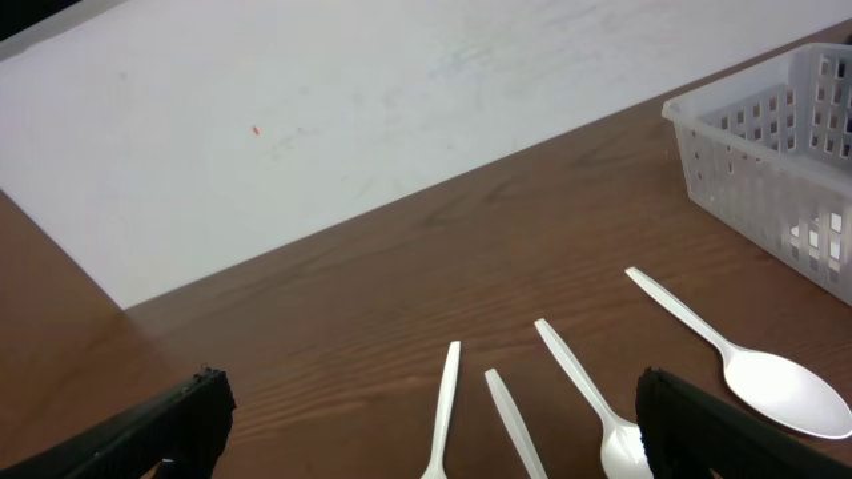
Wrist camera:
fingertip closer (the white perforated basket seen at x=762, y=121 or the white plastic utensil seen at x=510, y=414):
the white plastic utensil
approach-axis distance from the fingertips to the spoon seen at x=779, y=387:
9.3cm
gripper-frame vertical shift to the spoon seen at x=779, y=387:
down 9.2cm
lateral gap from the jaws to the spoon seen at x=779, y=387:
right 18.0cm
